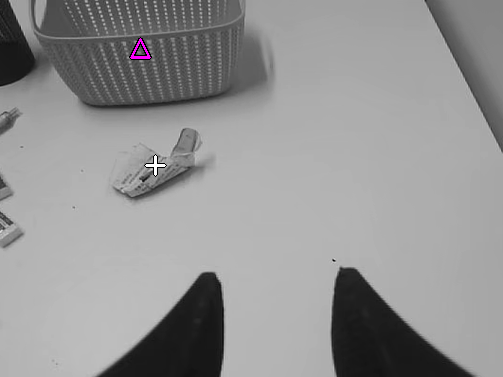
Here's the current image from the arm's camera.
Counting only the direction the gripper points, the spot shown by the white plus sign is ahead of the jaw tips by 31.2 centimeters.
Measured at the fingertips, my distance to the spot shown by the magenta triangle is 39.5 centimeters.
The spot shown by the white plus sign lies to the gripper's left.
